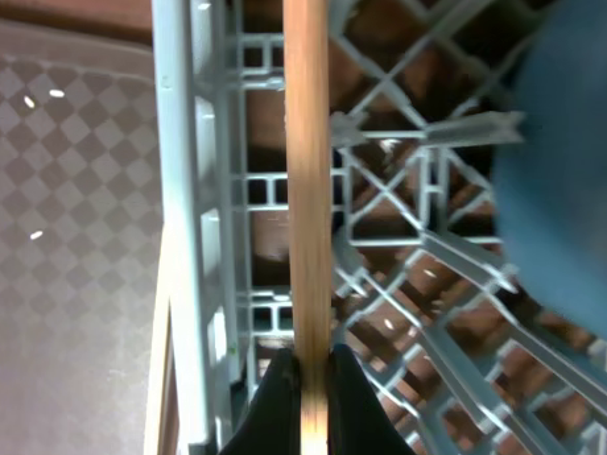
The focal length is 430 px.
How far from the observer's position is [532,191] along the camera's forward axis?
0.146m

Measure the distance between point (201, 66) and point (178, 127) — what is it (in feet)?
0.119

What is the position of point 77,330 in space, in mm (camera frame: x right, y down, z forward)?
(-125, 57, 240)

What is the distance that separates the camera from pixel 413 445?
0.234 metres

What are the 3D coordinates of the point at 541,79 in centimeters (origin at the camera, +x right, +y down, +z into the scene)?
(7.9, -4.9, 13.8)

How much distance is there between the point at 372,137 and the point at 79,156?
152 mm

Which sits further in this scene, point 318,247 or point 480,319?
point 480,319

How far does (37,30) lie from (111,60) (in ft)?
0.127

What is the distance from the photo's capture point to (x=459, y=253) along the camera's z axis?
17.9 centimetres

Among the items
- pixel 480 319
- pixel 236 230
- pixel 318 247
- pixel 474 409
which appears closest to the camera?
pixel 318 247

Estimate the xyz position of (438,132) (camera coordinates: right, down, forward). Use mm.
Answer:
(65, -46, 203)

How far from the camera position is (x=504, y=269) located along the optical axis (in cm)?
14.7

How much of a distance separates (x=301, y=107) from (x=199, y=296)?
0.300 feet

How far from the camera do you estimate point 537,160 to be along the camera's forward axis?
0.141 meters

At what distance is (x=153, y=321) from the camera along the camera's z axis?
0.785ft

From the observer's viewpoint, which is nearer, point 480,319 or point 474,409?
point 474,409

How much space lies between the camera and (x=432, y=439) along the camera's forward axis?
8.91 inches

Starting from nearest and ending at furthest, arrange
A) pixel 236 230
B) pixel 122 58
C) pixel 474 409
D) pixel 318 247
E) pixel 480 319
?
1. pixel 318 247
2. pixel 474 409
3. pixel 236 230
4. pixel 122 58
5. pixel 480 319

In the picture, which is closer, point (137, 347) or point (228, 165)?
point (228, 165)

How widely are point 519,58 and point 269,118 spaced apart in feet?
0.423

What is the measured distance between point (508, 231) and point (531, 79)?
55mm

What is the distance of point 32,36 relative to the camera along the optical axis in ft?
0.709

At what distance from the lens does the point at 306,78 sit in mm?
66
